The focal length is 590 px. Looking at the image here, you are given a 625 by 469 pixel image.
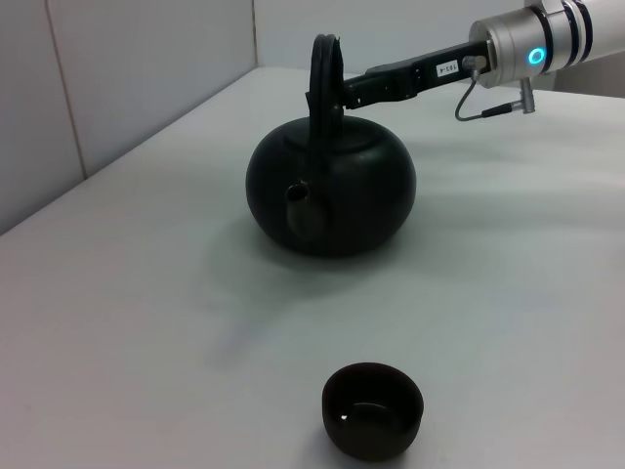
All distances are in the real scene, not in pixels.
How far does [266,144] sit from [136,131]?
25.6 centimetres

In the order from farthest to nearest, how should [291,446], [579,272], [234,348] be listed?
1. [579,272]
2. [234,348]
3. [291,446]

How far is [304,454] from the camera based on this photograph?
313 mm

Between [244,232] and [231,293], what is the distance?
86 millimetres

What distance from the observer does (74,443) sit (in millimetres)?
323

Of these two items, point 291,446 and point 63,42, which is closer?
point 291,446

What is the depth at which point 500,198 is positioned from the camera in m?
0.545

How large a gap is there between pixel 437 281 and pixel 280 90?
46.6cm

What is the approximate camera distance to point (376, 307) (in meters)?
0.415

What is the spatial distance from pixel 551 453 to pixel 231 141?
0.471 metres

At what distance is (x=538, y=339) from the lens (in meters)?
0.385

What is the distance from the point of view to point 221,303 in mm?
422

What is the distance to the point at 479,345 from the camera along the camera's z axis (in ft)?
1.249

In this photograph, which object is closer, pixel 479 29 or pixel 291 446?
pixel 291 446

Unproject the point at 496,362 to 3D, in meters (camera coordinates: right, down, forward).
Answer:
(0.117, 0.077, 0.368)

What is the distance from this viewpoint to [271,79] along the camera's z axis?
86.3cm

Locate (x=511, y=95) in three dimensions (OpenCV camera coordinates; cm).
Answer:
(26.7, -18.4, 78.1)

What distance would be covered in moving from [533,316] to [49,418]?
12.15 inches

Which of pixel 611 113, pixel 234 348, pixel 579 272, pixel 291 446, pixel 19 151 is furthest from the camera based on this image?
pixel 611 113

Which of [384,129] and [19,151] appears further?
[19,151]

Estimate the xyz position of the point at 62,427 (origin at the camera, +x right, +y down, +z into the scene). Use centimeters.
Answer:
(-13.4, 10.5, 33.1)

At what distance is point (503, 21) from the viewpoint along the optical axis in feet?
1.475

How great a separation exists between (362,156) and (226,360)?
0.172 meters
